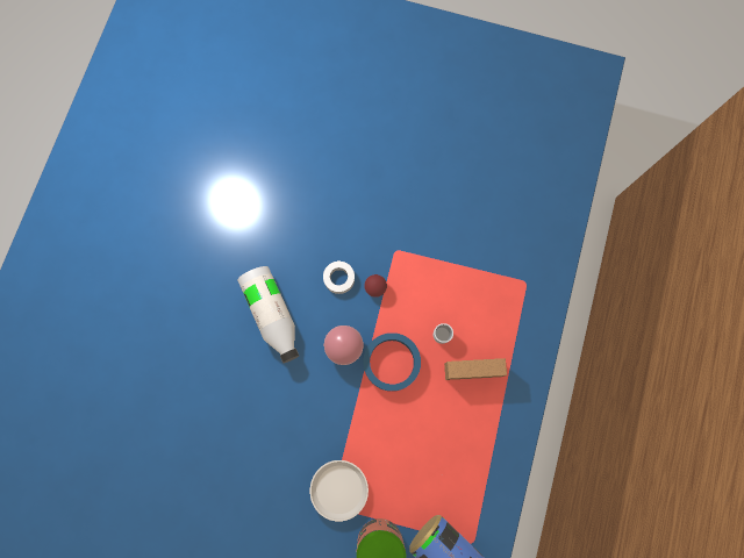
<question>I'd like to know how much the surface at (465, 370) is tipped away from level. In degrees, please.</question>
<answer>0</answer>
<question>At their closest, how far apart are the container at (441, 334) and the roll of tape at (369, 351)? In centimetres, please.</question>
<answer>3.5</answer>
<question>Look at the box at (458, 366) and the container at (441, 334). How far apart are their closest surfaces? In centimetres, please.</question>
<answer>3.3</answer>
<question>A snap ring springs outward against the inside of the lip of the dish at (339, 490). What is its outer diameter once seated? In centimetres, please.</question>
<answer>9.1</answer>
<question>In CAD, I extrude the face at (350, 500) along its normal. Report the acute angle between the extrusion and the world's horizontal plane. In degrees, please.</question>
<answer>89</answer>
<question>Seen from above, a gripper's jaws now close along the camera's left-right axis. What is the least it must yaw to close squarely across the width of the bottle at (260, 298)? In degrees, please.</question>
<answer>26</answer>
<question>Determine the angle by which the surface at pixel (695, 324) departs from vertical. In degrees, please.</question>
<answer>0</answer>
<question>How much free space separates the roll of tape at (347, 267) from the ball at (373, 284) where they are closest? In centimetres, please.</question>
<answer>2.0</answer>
